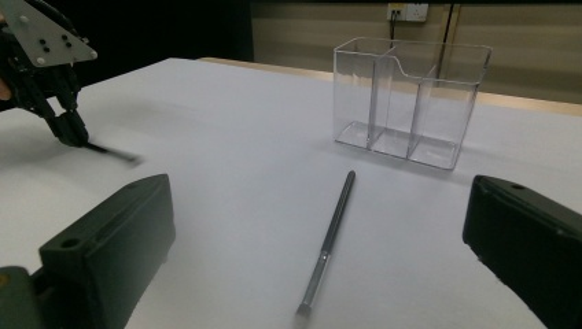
When the spot at (297, 14) and the spot at (323, 266) are compared by distance to the camera, the closer is the spot at (323, 266).
The camera sees the spot at (135, 78) at a depth of 23.3 inches.
In this image, the depth of the spot at (205, 80) is roughly 22.0 inches.
The distance separating the spot at (205, 80) and the spot at (28, 36) is roughly 11.6 inches.
How much farther the spot at (28, 36) is than the spot at (202, 299) from the camera: 3.5 inches.
